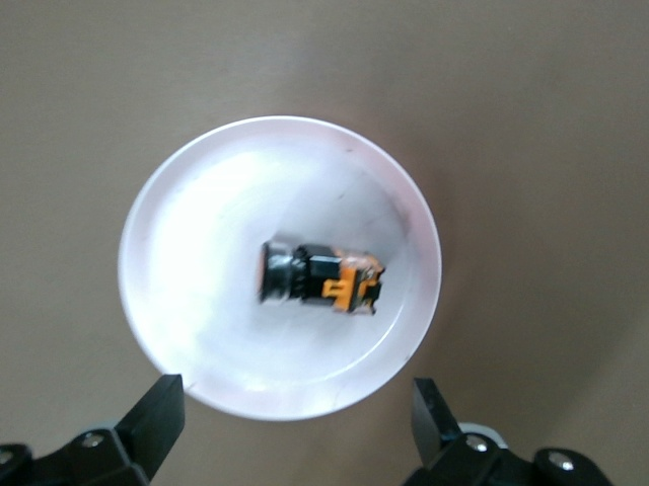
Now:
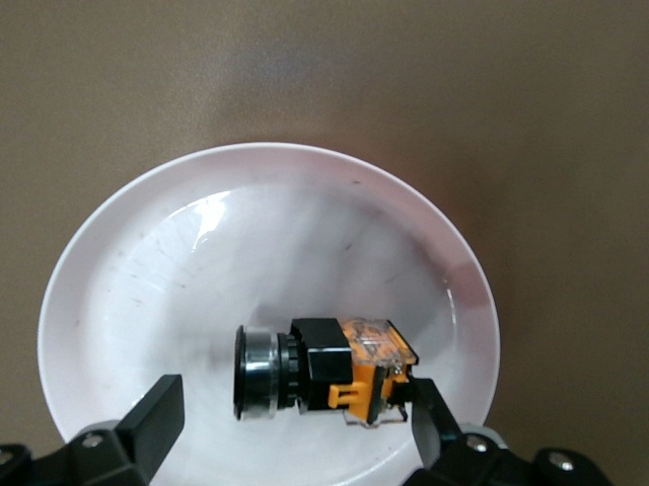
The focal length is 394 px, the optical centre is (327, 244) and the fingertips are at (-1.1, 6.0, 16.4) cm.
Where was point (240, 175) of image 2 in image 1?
[270, 139]
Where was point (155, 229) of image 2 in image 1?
[206, 174]
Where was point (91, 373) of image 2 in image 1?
[153, 272]
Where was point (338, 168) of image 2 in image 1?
[338, 139]
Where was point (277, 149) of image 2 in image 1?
[298, 122]
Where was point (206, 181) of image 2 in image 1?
[245, 142]
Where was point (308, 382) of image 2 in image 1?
[310, 279]
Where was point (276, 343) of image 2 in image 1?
[289, 254]
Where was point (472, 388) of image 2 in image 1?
[421, 304]
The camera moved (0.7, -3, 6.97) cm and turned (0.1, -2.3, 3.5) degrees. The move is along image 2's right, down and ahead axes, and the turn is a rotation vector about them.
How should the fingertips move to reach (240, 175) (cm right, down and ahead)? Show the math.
In image 1: (270, 139)
Lens distortion: small
With the camera's turn undone = (270, 139) rotated by (-0.1, 2.3, -3.5) degrees = (280, 143)
Disparity in x = 280 - 240 = 40 px
Pixels from centre = 280 - 327 = -47 px
Depth = (focal length · move right - pixels from centre · move ahead) / disparity = (394 · 0.7 - (-47) · 6.97) / 40 = (275.8 - (-327.59)) / 40 = 603.39 / 40 = 15.1 cm
Right of the camera = (x - centre x) · depth / focal length = (240 - 327) · 15.1 / 394 = -3.3 cm
Down from the camera = (y - centre y) · depth / focal length = (175 - 244) · 15.1 / 394 = -2.6 cm
From the fingertips = (right, down, depth) - fingertips = (-3.3, -2.6, 15.1) - (-1.1, 6.0, 16.4) = (-2.2, -8.6, -1.3) cm
Between the fingers? no
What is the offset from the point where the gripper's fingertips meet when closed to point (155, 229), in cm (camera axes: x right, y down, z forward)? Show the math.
In image 1: (206, 174)
Lens distortion: small
With the camera's turn undone = (206, 174) rotated by (-0.1, 2.3, -3.5) degrees = (219, 182)
Disparity in x = 219 - 155 = 64 px
Pixels from centre = 219 - 327 = -108 px
Depth = (focal length · move right - pixels from centre · move ahead) / disparity = (394 · 0.7 - (-108) · 6.97) / 64 = (275.8 - (-752.76)) / 64 = 1028.56 / 64 = 16.1 cm
Right of the camera = (x - centre x) · depth / focal length = (155 - 327) · 16.1 / 394 = -7.0 cm
Down from the camera = (y - centre y) · depth / focal length = (229 - 244) · 16.1 / 394 = -0.6 cm
From the fingertips = (right, down, depth) - fingertips = (-7.0, -0.6, 16.1) - (-1.1, 6.0, 16.4) = (-5.9, -6.6, -0.3) cm
Between the fingers? no
